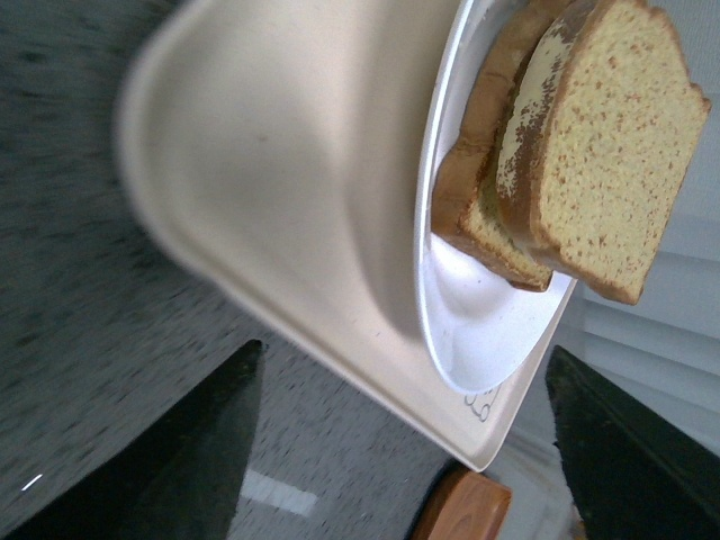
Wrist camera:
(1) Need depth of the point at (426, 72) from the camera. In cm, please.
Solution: 16.4
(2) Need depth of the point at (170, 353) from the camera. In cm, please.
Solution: 12.1
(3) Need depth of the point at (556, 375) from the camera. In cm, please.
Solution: 9.6
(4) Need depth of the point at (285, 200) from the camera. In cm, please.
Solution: 13.0
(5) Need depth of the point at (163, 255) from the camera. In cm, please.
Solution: 11.0
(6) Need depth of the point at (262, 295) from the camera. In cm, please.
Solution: 13.3
